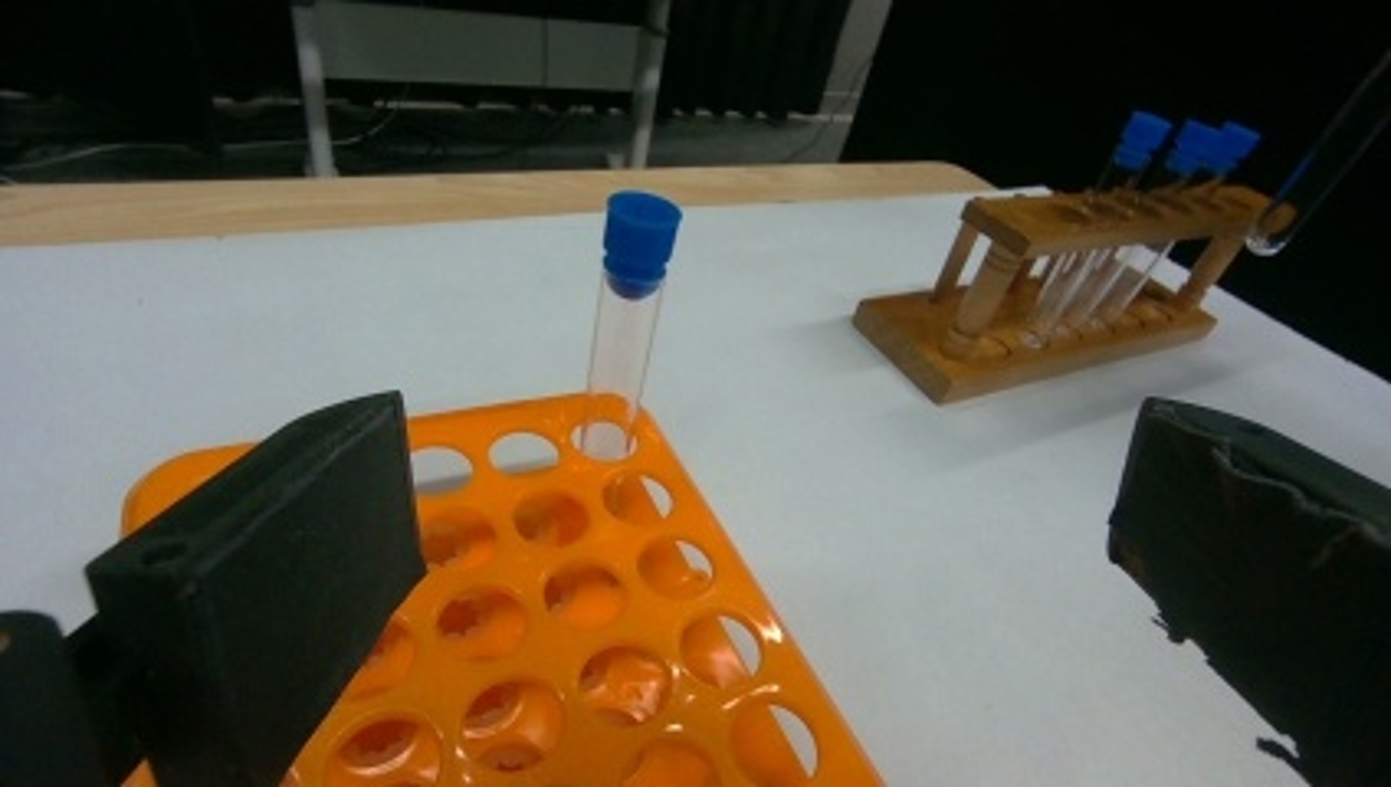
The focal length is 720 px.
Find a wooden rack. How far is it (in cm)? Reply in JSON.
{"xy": [949, 332], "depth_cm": 32.9}
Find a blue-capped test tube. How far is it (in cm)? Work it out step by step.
Location: (644, 218)
Edges: (596, 321), (655, 329)
Apparent span = √((655 − 596)² + (329 − 321)²) = 60 px
True span ≈ 1.4 cm
Distance from the camera = focal length × true span ÷ apparent span = 720 × 1.4 ÷ 60 = 16.8 cm
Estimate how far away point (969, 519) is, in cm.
27.2
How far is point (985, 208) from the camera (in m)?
0.29
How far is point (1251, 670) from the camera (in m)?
0.07
